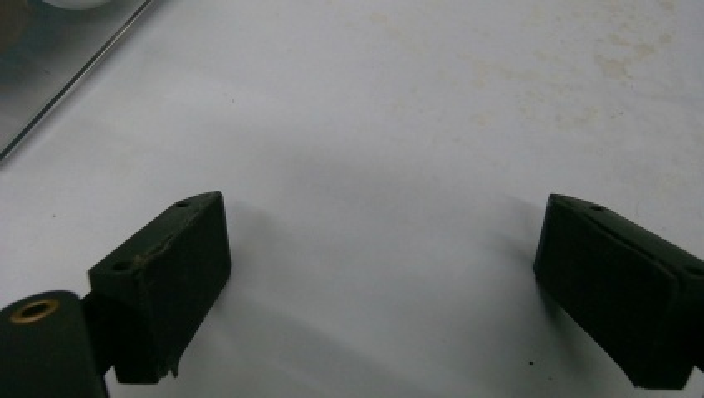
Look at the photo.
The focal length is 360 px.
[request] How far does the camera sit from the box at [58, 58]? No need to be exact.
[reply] roughly 16 cm
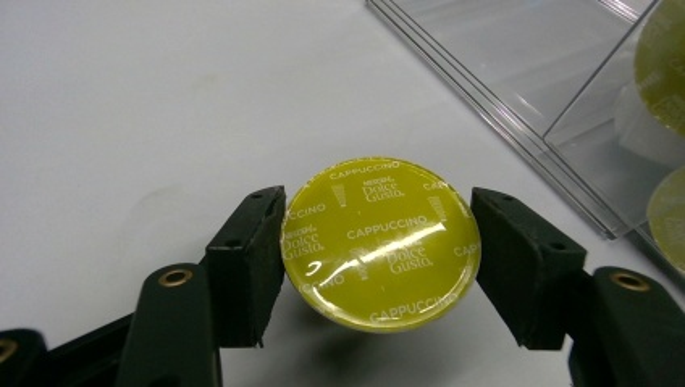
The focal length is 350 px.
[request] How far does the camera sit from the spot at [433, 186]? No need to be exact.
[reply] roughly 10 cm
